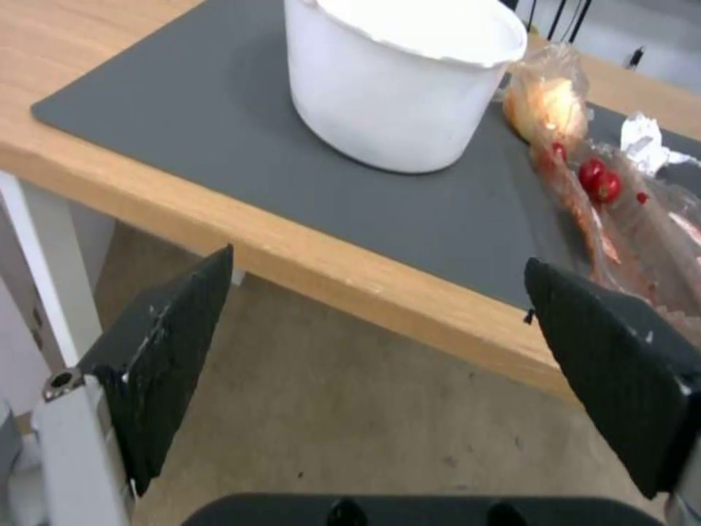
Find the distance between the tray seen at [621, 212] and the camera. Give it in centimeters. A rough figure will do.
33 cm
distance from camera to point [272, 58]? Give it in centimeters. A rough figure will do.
39 cm
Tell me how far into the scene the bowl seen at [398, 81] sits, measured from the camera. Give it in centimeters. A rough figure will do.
25 cm
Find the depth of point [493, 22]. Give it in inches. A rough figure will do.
14 in
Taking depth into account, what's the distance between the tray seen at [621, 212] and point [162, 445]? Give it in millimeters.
398 mm
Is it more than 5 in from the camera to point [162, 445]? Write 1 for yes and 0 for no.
0
